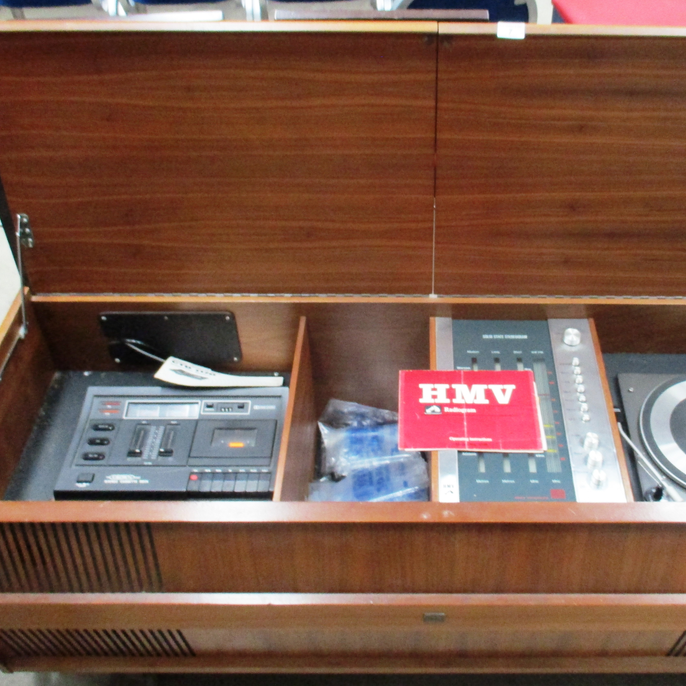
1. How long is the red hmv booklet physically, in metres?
roughly 0.22 meters
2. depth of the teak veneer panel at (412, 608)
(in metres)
roughly 1.50 meters
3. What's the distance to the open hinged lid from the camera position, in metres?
roughly 1.62 meters
